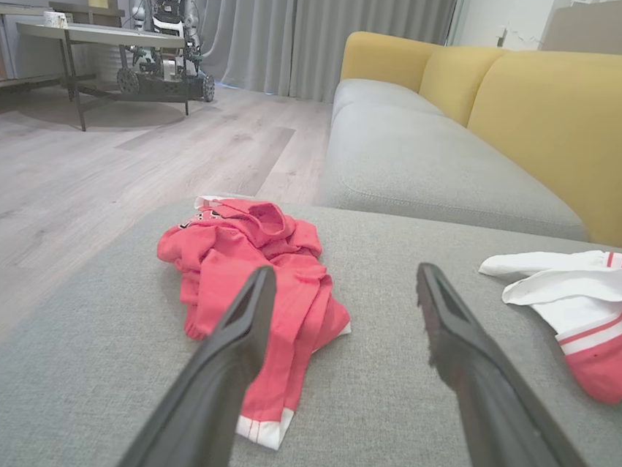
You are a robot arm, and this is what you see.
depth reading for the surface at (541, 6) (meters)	1.657
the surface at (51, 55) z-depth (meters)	2.205
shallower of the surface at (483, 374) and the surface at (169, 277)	surface at (483, 374)
